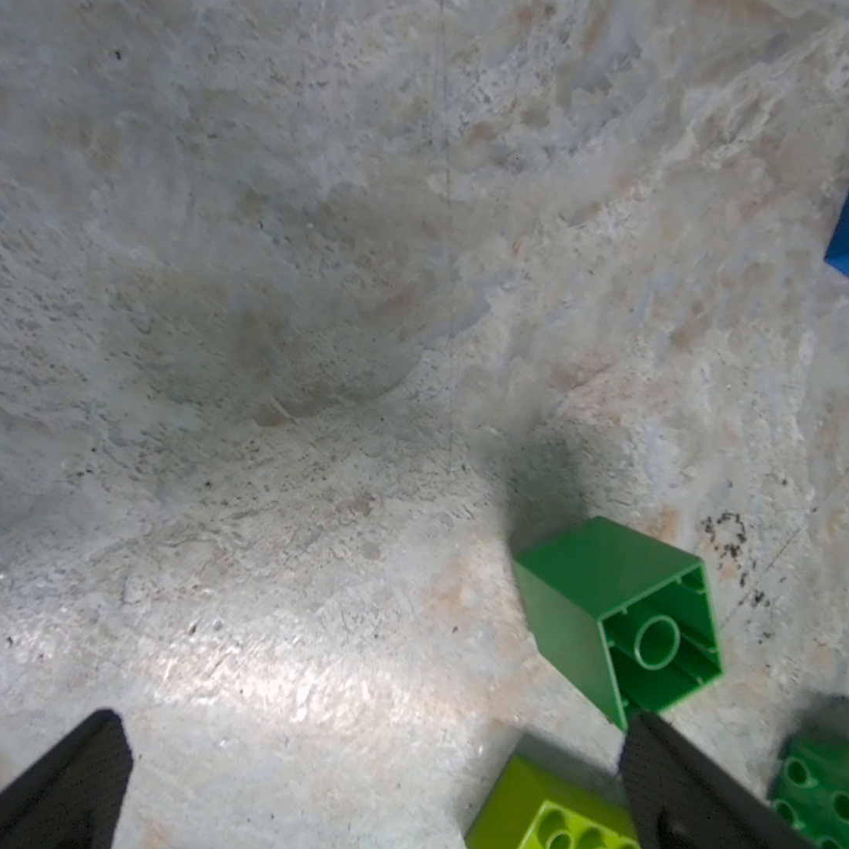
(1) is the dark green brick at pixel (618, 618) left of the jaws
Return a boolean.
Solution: false
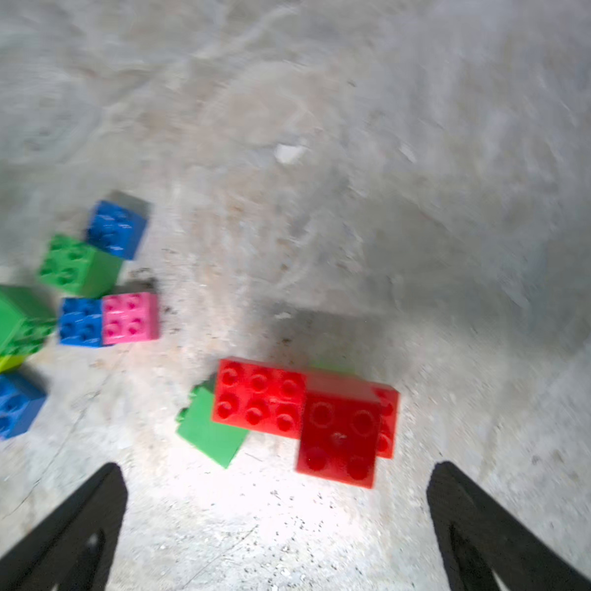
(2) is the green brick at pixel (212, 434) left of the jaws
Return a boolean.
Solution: true
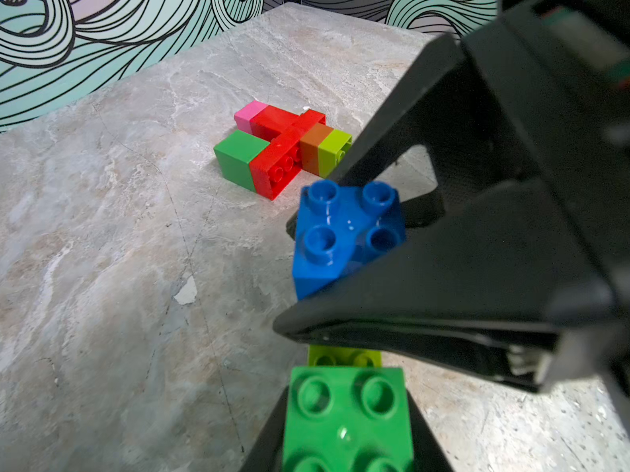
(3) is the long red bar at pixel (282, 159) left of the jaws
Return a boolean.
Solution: true
